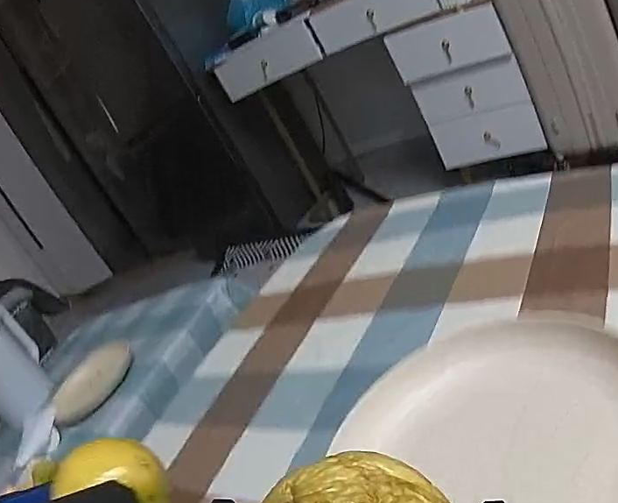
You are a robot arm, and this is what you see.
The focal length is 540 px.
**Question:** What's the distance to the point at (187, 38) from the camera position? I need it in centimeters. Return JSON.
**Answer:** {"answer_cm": 205}

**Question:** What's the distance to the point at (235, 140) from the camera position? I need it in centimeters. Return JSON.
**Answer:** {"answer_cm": 216}

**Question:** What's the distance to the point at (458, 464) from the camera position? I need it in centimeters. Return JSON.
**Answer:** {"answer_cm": 28}

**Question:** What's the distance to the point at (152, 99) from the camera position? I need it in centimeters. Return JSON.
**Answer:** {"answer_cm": 218}

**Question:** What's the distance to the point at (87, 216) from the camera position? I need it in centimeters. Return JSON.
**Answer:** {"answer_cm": 295}

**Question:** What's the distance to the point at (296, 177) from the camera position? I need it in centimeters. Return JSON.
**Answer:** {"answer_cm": 238}

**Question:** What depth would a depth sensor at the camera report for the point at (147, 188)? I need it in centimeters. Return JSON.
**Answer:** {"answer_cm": 257}

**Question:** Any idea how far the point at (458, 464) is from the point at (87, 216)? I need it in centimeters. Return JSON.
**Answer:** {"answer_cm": 302}

